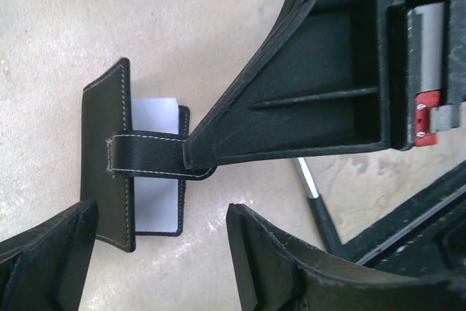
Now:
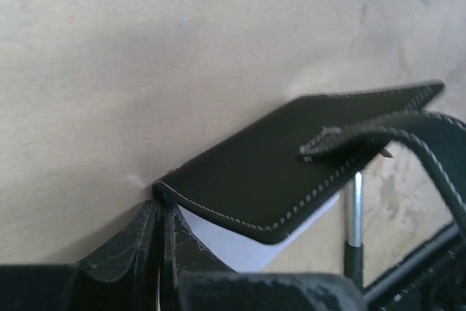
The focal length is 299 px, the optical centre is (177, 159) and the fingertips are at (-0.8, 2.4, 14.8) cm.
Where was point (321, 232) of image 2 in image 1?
[276, 190]
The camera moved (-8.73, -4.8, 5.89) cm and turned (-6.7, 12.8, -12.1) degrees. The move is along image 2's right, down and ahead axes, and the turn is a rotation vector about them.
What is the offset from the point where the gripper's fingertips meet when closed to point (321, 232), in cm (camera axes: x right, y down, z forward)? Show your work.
Same point in image 1: (276, 190)
Lens distortion: small
Without the rotation = (276, 190) rotated by (6.7, -12.8, 12.1) degrees = (201, 167)
Parallax in x = 201 − 321 = -120 px
Pixels from centre = 201 − 177 = 24 px
Depth = (focal length × move right − pixels from centre × move ahead) ÷ parallax = (299 × (-8.73) − 24 × 5.89) ÷ (-120) = (-2610.27 − 141.36) ÷ (-120) = -2751.63 ÷ (-120) = 22.9 cm
Right of the camera = (x − centre x) × depth ÷ focal length = (321 − 177) × 22.9 ÷ 299 = 11.0 cm
Down from the camera = (y − centre y) × depth ÷ focal length = (232 − 159) × 22.9 ÷ 299 = 5.6 cm
From the fingertips = (right, down, depth) − fingertips = (11.0, 5.6, 22.9) − (-0.8, 2.4, 14.8) = (11.8, 3.2, 8.1) cm
Would closing now pinch that exact spot? no
